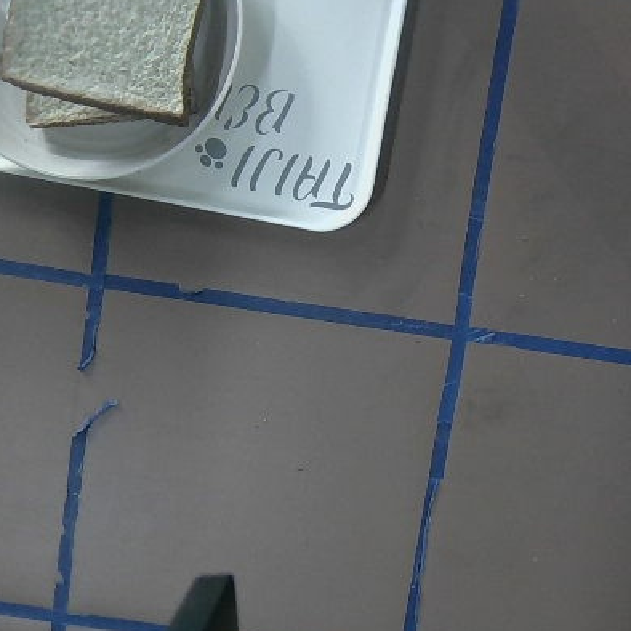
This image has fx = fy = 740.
**Question:** Please report the distance between the fingertips and the bread at 106,5. [millimeters]
**Answer:** 412 millimetres

